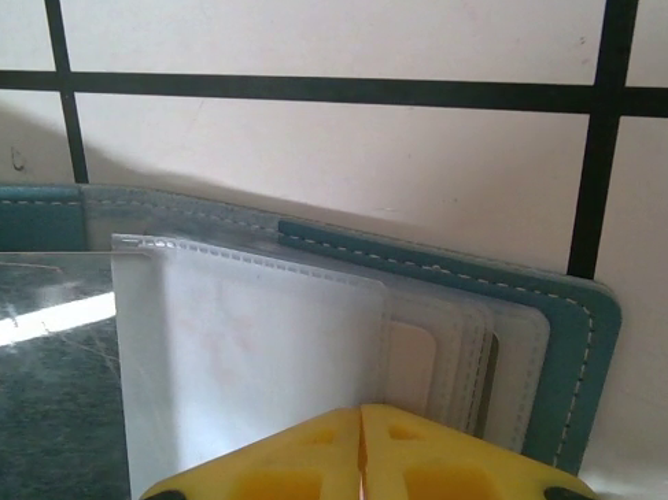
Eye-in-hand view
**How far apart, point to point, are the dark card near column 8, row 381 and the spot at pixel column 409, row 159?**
Roughly 8.5 cm.

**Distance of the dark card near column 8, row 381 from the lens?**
Roughly 10.4 cm.

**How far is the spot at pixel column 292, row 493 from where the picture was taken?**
Roughly 7.2 cm.

